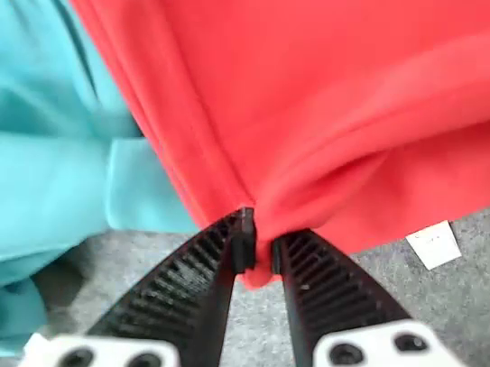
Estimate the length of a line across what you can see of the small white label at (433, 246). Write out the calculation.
True span: about 1.7 cm
Edges: (416, 254), (456, 236)
Span in pixels = sqrt((456 - 416)^2 + (254 - 236)^2) = 44 px
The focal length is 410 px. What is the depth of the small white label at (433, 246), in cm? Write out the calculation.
Distance from the camera = focal length * true span / span in pixels = 410 * 1.7 / 44 = 15.8 cm
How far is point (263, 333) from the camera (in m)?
0.179
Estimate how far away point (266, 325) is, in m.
0.178
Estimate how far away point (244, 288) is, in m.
0.176
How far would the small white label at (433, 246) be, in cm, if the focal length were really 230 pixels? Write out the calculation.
Distance from the camera = focal length * true span / span in pixels = 230 * 1.7 / 44 = 8.9 cm
